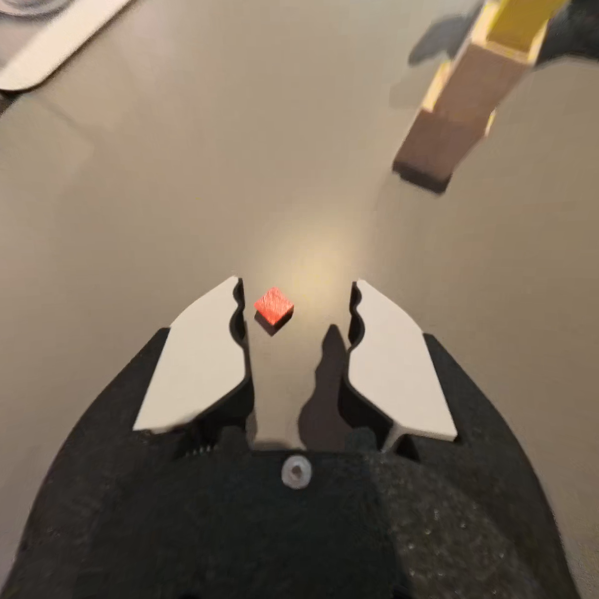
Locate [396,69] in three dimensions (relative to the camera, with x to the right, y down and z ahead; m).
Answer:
(0.099, -0.236, 0.257)

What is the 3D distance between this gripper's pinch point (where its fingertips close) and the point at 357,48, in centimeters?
28.4

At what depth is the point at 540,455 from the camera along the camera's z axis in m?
0.176

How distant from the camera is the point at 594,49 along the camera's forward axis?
275 mm

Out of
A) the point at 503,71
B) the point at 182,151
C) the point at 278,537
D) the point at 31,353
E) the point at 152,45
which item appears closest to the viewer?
the point at 278,537

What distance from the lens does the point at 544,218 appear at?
0.222 metres

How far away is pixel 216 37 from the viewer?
257 millimetres

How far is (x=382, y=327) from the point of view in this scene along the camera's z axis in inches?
3.65

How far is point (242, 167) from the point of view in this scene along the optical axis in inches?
8.74

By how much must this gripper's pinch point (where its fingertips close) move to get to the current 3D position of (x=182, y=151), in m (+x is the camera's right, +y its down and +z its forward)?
(-0.103, -0.122, 0.079)

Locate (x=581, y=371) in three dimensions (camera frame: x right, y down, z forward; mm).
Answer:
(214, 55, 191)

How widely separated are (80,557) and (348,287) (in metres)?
0.183

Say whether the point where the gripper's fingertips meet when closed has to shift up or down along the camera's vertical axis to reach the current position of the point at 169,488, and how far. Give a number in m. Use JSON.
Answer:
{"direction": "down", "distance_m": 0.045}

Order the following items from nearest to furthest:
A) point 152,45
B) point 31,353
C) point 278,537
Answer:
point 278,537, point 31,353, point 152,45

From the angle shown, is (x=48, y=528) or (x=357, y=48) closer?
(x=48, y=528)

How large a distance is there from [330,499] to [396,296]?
0.174 metres

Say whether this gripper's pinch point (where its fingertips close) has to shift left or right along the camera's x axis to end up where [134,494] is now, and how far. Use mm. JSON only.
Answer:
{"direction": "left", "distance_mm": 29}

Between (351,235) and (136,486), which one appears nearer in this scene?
(136,486)

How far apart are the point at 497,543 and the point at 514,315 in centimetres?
21.1

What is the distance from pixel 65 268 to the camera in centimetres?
19.3

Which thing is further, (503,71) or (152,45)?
(152,45)

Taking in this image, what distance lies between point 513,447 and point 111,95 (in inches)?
14.28

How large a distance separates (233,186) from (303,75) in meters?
0.142

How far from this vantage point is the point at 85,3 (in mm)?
254

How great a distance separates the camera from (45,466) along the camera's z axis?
0.531ft

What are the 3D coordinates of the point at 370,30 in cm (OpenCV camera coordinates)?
(7.6, -28.7, 26.9)

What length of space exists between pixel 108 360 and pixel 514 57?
31.8 cm
